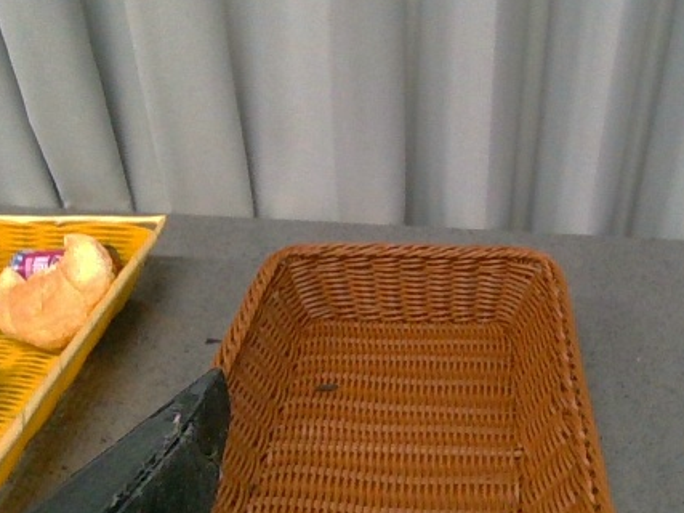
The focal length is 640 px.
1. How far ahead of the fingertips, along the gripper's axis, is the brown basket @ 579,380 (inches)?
About 9.1 inches along the axis.
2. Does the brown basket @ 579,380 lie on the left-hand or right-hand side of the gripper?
Right, that's it.
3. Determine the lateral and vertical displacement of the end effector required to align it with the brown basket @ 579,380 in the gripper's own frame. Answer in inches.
You'd move 3.5 inches right and 8.3 inches down.
